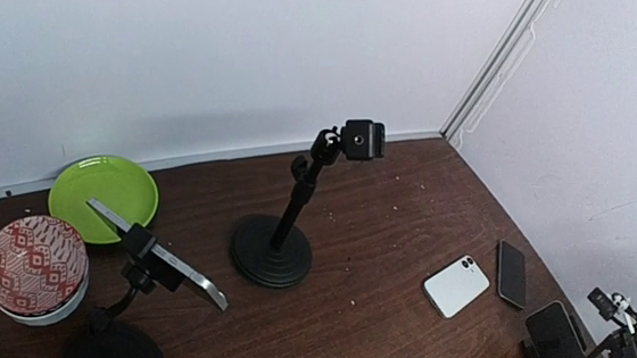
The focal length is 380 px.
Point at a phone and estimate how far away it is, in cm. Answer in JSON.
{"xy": [456, 286], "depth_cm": 57.6}
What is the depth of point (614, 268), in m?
0.614
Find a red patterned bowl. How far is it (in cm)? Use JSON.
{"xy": [34, 259], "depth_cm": 37.2}
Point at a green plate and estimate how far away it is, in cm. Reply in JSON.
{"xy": [115, 180], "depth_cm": 50.6}
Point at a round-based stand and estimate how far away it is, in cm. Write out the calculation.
Location: (271, 267)
Opposite edges: (234, 233), (307, 271)
Span in the image = sqrt((307 - 234)^2 + (271 - 233)^2) = 82 px
Physical span ≈ 11.0 cm
Depth = focal length * physical span / span in the image = 380 * 11.0 / 82 = 51.0 cm
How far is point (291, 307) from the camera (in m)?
0.477
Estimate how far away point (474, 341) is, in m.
0.525
